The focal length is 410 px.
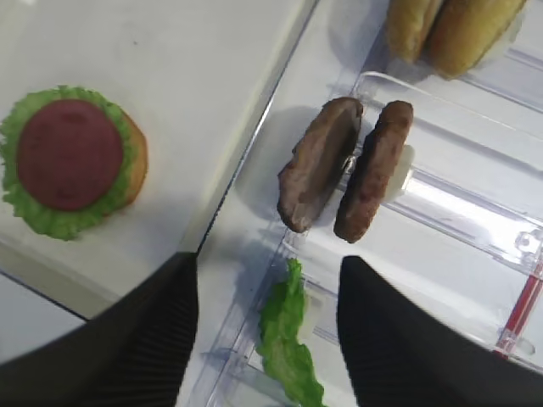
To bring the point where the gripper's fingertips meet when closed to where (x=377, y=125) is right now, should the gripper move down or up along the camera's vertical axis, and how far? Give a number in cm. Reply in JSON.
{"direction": "up", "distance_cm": 6.4}

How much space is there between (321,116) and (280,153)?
91 millimetres

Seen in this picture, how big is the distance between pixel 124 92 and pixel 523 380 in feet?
1.083

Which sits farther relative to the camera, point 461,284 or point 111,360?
point 461,284

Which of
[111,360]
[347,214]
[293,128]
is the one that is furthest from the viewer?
[293,128]

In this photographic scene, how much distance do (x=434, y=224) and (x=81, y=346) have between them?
0.277 m

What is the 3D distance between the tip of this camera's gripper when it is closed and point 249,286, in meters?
0.202

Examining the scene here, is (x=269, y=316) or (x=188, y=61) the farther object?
(x=188, y=61)

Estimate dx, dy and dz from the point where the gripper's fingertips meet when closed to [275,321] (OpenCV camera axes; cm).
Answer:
(0.1, 6.6, 16.5)

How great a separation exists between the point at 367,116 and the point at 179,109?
0.479 feet

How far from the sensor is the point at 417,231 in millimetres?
304

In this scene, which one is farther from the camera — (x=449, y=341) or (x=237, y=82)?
(x=237, y=82)

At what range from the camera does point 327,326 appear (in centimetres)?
31.0

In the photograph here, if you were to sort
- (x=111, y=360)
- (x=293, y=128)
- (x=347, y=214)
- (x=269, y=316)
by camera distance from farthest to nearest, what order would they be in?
(x=293, y=128)
(x=269, y=316)
(x=347, y=214)
(x=111, y=360)

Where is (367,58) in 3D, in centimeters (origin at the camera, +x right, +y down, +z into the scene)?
(7.1, -9.9, 31.3)

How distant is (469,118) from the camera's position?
0.993ft

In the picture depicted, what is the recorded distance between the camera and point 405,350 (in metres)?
0.072

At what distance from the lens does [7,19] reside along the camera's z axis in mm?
350

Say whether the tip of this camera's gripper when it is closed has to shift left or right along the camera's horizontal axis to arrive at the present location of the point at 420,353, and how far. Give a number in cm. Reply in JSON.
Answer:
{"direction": "right", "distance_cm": 2.5}

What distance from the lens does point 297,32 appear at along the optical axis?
31.9 centimetres

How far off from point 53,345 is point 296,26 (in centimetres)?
29.7

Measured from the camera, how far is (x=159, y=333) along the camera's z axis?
0.275 ft

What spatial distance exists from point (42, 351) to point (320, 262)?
25.7cm

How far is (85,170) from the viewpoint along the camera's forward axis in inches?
11.97

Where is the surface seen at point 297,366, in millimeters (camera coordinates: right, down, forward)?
(13, 98, 232)

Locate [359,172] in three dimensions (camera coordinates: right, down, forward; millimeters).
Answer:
(51, -11, 248)

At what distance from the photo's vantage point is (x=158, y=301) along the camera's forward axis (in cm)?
8.7
